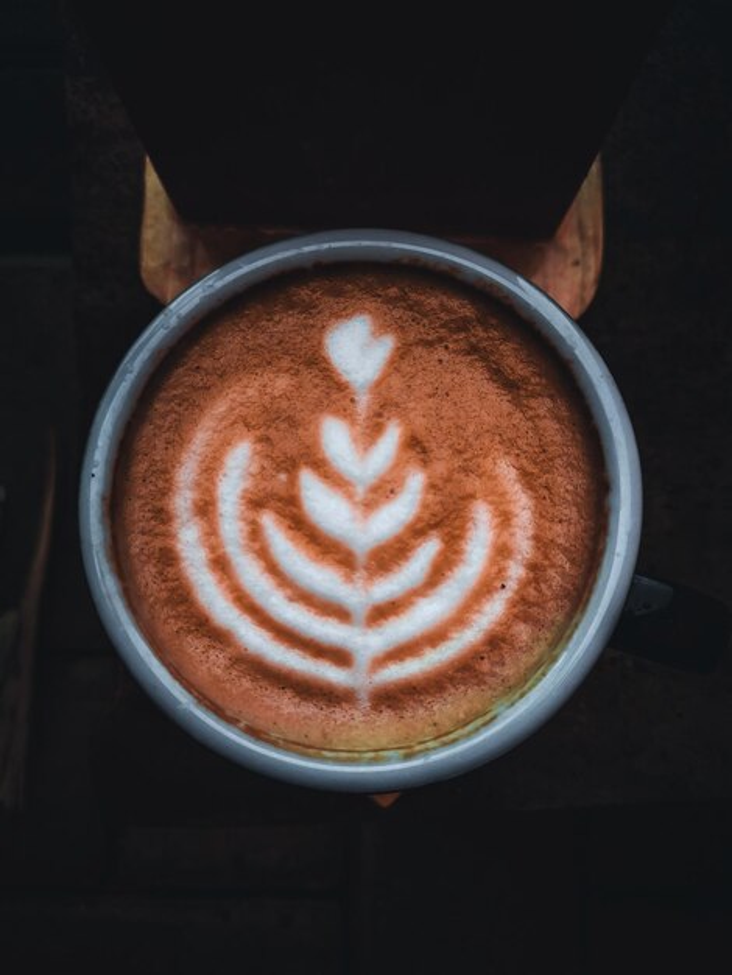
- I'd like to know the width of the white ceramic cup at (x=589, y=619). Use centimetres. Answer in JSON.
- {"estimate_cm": 9.6}
